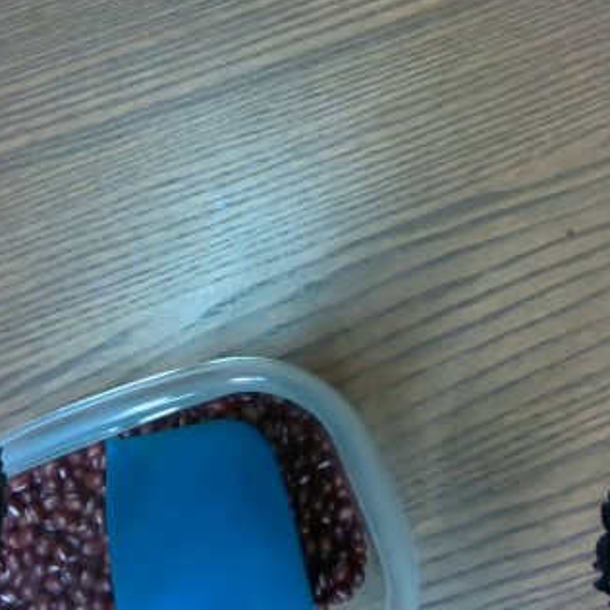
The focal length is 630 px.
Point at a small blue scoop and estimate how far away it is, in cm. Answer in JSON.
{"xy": [205, 545], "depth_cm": 16.0}
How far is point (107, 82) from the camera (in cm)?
27.3
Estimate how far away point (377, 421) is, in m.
0.266
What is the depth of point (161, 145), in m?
0.272
